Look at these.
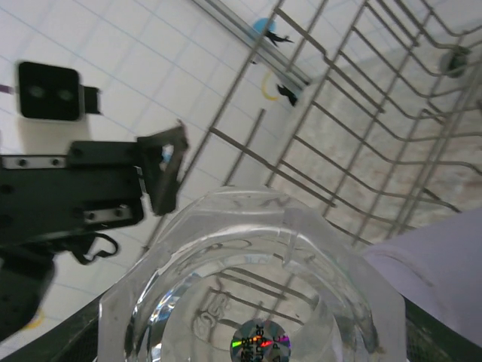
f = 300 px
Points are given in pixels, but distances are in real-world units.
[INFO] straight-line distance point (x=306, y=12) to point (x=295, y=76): 199 mm
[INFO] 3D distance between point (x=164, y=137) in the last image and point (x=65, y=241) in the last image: 133 mm
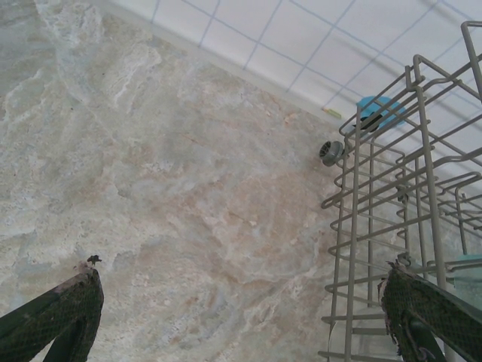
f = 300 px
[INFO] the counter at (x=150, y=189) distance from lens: 302 mm
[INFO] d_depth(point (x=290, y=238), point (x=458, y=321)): 278 mm
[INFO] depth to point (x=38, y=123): 284 mm
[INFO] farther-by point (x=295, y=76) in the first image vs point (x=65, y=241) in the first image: 491 mm
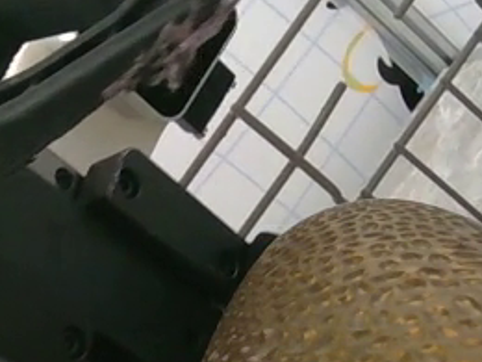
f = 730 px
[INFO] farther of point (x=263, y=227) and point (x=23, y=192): point (x=263, y=227)
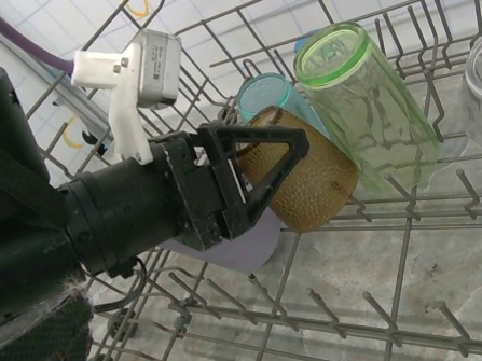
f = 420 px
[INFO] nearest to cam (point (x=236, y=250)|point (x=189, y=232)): point (x=189, y=232)
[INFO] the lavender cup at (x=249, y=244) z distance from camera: 400 mm
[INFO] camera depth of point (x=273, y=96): 387 mm
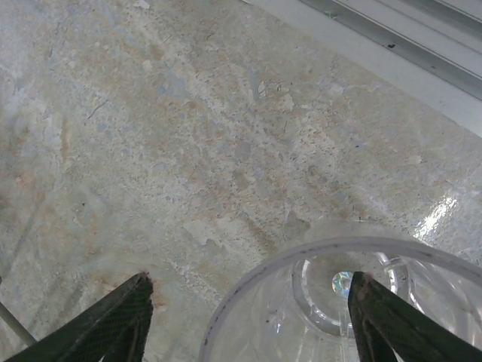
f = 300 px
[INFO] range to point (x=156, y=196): 178 mm
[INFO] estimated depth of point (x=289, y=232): 157 mm
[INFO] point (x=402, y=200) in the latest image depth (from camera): 141 mm
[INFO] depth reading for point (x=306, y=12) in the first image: 549 mm
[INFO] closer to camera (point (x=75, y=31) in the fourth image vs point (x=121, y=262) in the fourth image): point (x=121, y=262) in the fourth image
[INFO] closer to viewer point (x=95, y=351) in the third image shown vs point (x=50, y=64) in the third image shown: point (x=50, y=64) in the third image shown
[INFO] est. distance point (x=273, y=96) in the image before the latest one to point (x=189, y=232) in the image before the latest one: 184 mm
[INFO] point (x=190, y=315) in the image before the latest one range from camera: 473 mm
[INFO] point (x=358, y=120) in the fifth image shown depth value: 145 mm
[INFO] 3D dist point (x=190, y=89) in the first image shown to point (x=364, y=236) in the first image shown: 490 mm
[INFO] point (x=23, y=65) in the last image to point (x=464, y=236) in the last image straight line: 286 mm
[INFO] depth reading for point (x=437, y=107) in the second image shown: 456 mm
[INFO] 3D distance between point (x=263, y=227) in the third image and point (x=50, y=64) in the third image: 709 mm
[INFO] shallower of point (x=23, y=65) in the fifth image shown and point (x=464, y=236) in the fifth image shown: point (x=464, y=236) in the fifth image shown
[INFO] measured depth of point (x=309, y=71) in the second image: 449 mm
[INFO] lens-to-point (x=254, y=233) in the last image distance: 162 mm
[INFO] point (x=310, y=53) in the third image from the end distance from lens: 827 mm
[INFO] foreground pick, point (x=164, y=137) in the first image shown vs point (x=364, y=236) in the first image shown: point (x=164, y=137) in the first image shown
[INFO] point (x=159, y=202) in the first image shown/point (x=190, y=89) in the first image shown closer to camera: point (x=159, y=202) in the first image shown
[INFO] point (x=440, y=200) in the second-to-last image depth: 377 mm
